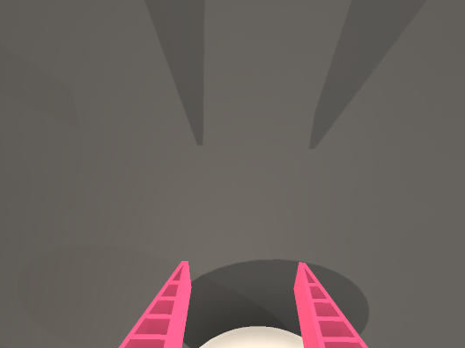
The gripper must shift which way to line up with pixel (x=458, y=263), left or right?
right

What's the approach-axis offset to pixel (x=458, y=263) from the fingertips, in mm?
47 mm

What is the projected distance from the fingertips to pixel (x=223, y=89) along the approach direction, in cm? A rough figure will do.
4 cm

